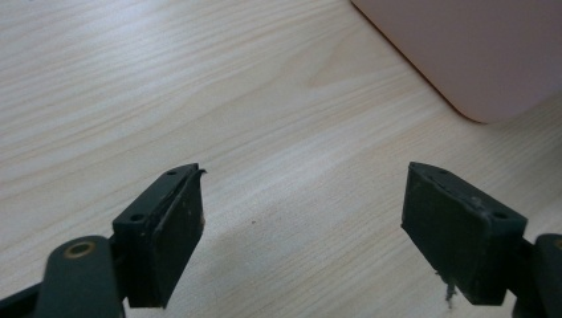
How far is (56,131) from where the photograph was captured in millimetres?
147

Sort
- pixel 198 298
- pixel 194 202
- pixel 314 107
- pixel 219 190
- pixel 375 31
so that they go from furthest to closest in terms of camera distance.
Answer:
pixel 375 31 → pixel 314 107 → pixel 219 190 → pixel 198 298 → pixel 194 202

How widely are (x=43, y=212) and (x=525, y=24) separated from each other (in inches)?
9.35

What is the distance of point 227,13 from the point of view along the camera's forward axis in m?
0.196

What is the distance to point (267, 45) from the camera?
0.610ft

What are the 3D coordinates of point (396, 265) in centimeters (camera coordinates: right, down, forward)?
(5.3, 4.8, 12.9)

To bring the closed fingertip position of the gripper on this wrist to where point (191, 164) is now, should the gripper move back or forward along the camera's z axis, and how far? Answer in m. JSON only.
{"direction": "back", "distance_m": 0.020}

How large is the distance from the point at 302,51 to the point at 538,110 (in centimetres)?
14.6

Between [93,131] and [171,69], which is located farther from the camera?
[171,69]

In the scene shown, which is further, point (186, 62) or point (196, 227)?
point (186, 62)

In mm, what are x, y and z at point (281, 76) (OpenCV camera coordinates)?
(1, -51, 176)

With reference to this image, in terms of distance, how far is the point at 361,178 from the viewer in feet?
0.489

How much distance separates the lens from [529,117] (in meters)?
0.168

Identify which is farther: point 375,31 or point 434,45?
point 375,31

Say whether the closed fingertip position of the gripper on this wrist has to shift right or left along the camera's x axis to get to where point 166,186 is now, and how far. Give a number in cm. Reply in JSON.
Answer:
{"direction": "left", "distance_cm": 4.2}

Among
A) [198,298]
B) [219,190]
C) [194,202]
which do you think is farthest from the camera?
[219,190]

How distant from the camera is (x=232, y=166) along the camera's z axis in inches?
5.87

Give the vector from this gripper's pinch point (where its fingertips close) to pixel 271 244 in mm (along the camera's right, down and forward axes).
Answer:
(-15, 33, 21)

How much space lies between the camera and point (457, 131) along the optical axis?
16.3cm

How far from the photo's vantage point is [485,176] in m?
0.151

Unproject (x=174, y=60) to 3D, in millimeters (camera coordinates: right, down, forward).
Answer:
(-64, -60, 175)

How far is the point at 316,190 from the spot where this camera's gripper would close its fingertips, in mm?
35

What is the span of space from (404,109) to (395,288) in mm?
100

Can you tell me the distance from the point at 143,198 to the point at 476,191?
89mm

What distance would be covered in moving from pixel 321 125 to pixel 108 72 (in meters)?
0.128

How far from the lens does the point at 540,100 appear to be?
0.467ft

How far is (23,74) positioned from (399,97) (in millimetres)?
217
